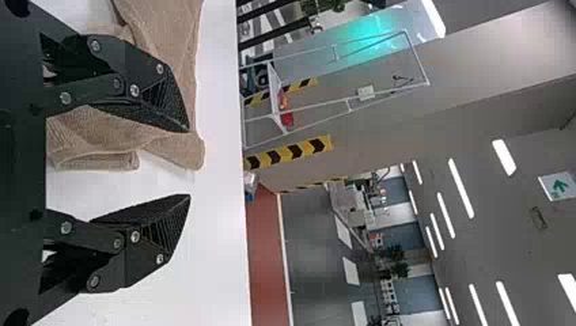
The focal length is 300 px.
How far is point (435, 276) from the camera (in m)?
13.092
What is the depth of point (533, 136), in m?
3.002
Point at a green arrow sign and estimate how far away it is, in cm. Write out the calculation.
Location: (560, 186)
Edges: (555, 173), (560, 198)
Span in pixels = sqrt((560 - 555)^2 + (198 - 173)^2) = 25 px
Real span: about 21.7 cm
Distance = focal length * real span / span in pixels = 300 * 21.7 / 25 = 260.4 cm
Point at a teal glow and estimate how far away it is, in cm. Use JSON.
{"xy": [370, 31], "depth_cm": 264.5}
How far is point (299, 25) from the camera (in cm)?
229.0
